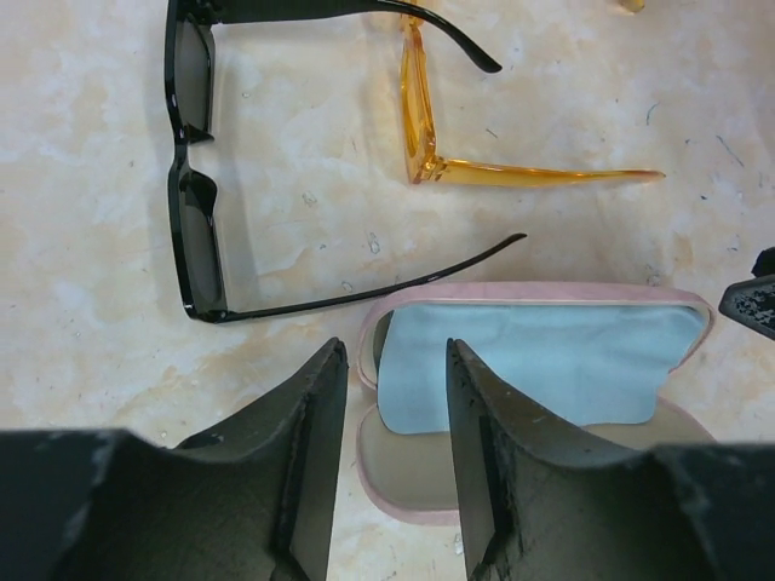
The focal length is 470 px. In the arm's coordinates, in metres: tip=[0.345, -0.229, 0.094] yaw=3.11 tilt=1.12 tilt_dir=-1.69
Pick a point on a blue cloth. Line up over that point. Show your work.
Blue cloth: at (533, 363)
Where the gripper would land: (373, 367)
Error right in the image ≈ 0.073 m
Error up in the image ≈ 0.003 m
Image right, in the arm's axes = (cos(yaw), sin(yaw)) = (cos(3.11), sin(3.11)) = (-1.000, 0.032)
Image up, in the arm's axes = (-sin(yaw), cos(yaw)) = (-0.032, -1.000)
Move = error right × image right + error up × image up = 0.073 × (-1.000, 0.032) + 0.003 × (-0.032, -1.000) = (-0.073, -0.001) m
Target = tip + move = (0.345, -0.229) + (-0.073, -0.001) = (0.272, -0.230) m
Distance to move = √((-0.073)² + (-0.001)²) = 0.073 m
Already lined up (within 0.02 m)? 0.073 ≥ 0.02, so no
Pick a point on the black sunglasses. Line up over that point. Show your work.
Black sunglasses: at (194, 183)
Where the gripper would land: (373, 367)
Error right in the image ≈ -0.078 m
Error up in the image ≈ 0.074 m
Image right, in the arm's axes = (cos(yaw), sin(yaw)) = (cos(3.11), sin(3.11)) = (-1.000, 0.032)
Image up, in the arm's axes = (-sin(yaw), cos(yaw)) = (-0.032, -1.000)
Move = error right × image right + error up × image up = -0.078 × (-1.000, 0.032) + 0.074 × (-0.032, -1.000) = (0.076, -0.076) m
Target = tip + move = (0.345, -0.229) + (0.076, -0.076) = (0.421, -0.305) m
Distance to move = √(0.076² + (-0.076)²) = 0.107 m
Already lined up (within 0.02 m)? 0.107 ≥ 0.02, so no
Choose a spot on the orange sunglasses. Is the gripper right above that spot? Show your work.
Orange sunglasses: at (418, 121)
Where the gripper would land: (373, 367)
Error right in the image ≈ 0.015 m
Error up in the image ≈ 0.108 m
Image right, in the arm's axes = (cos(yaw), sin(yaw)) = (cos(3.11), sin(3.11)) = (-1.000, 0.032)
Image up, in the arm's axes = (-sin(yaw), cos(yaw)) = (-0.032, -1.000)
Move = error right × image right + error up × image up = 0.015 × (-1.000, 0.032) + 0.108 × (-0.032, -1.000) = (-0.018, -0.108) m
Target = tip + move = (0.345, -0.229) + (-0.018, -0.108) = (0.327, -0.337) m
Distance to move = √((-0.018)² + (-0.108)²) = 0.109 m
Lined up (within 0.02 m)? 0.109 ≥ 0.02, so no
